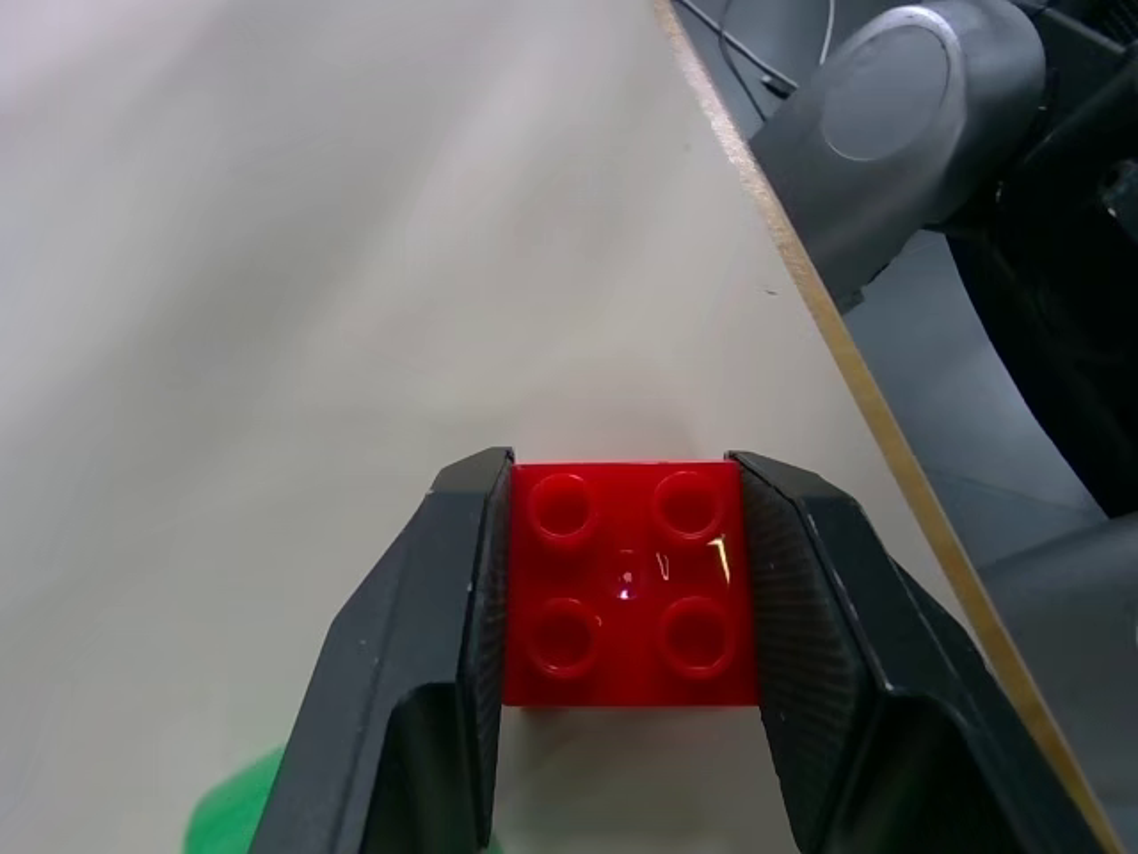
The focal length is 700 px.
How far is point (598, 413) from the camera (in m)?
0.116
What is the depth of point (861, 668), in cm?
6.2
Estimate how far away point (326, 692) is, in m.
0.061
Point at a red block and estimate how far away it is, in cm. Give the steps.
Position in the image: (630, 586)
Endpoints: (630, 463), (630, 705)
Span in pixels = 705 - 463 = 242 px
Actual span ≈ 3.1 cm
Distance from the camera = focal length × actual span / span in pixels = 700 × 3.1 / 242 = 9.0 cm
